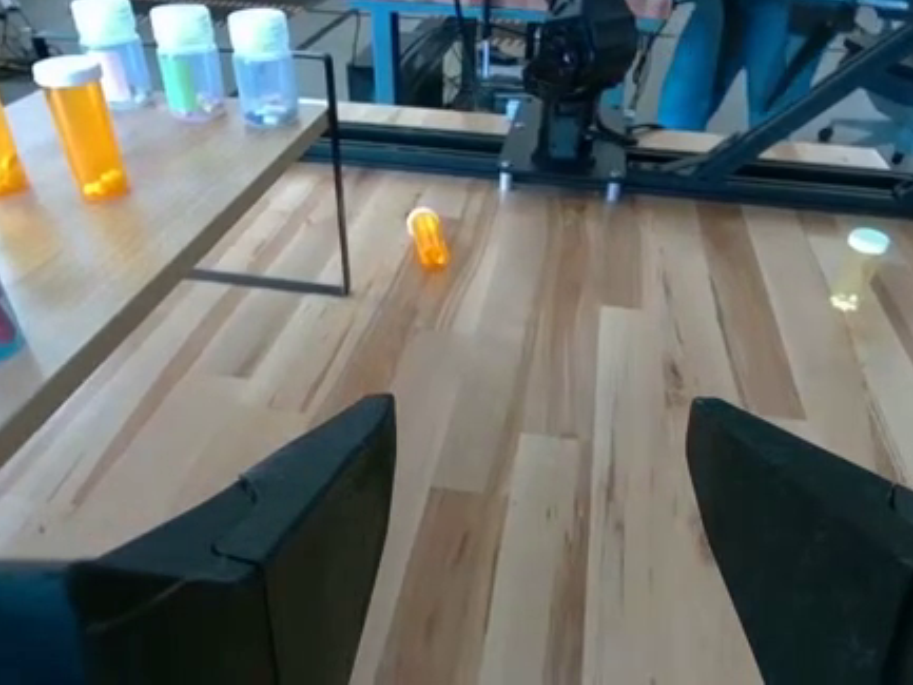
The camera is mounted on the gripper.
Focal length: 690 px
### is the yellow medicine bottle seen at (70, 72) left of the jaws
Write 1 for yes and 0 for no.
1

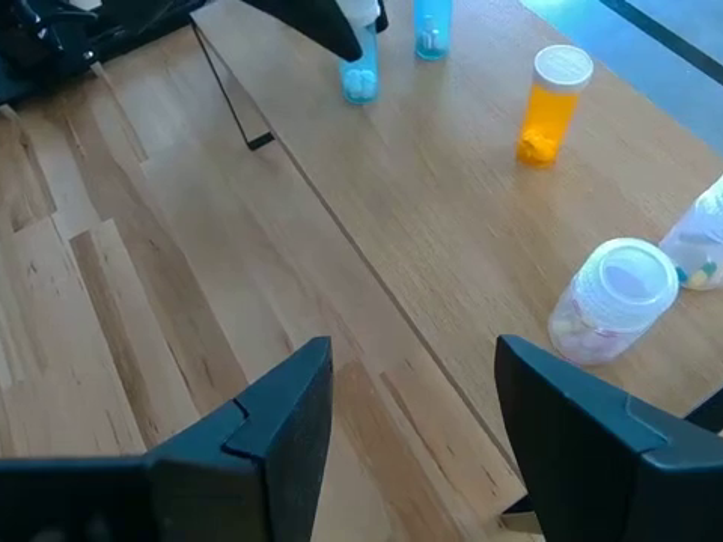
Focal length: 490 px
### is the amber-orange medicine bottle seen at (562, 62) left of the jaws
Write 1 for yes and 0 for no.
0

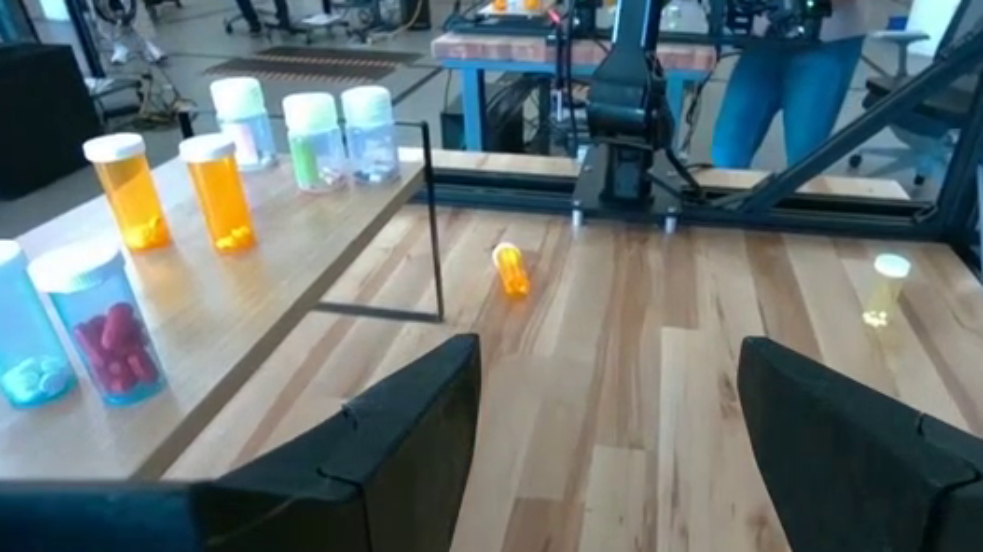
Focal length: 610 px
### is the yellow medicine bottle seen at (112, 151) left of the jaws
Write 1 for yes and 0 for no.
1

